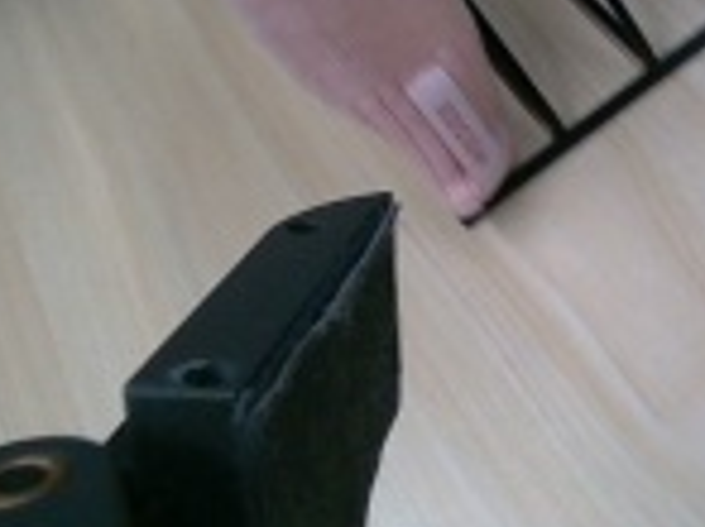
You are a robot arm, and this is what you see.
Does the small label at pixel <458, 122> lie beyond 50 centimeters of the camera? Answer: no
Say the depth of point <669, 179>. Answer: Approximately 24.8 centimeters.
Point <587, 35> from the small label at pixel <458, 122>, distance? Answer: I get 6.3 centimeters.
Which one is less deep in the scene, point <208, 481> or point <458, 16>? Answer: Point <208, 481> is in front.
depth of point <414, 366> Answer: 26.3 centimeters.
